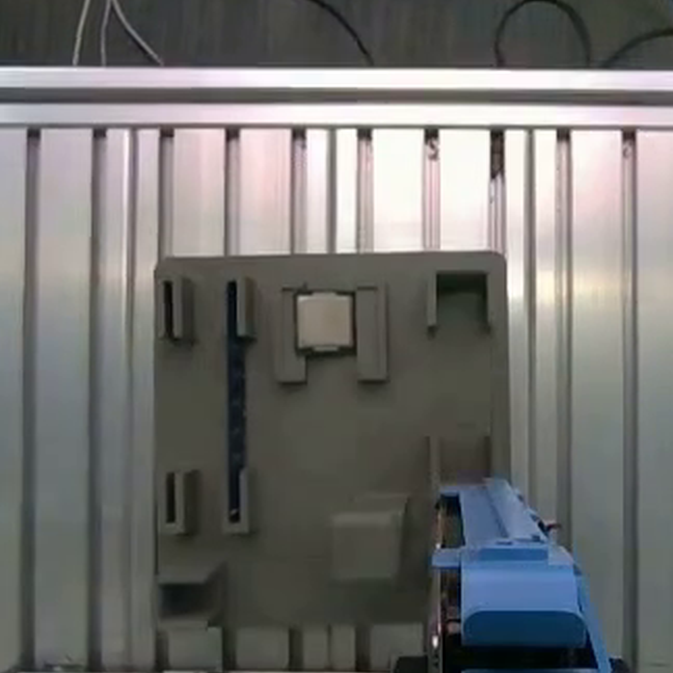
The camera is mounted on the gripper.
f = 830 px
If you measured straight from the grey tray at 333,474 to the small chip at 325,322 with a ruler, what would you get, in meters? Roughly 0.09 meters.
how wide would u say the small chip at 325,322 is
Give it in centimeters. Approximately 3 centimeters.
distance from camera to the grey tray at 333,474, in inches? The grey tray at 333,474 sits about 19 inches away.
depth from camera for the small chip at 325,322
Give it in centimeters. It's roughly 48 centimeters from the lens.
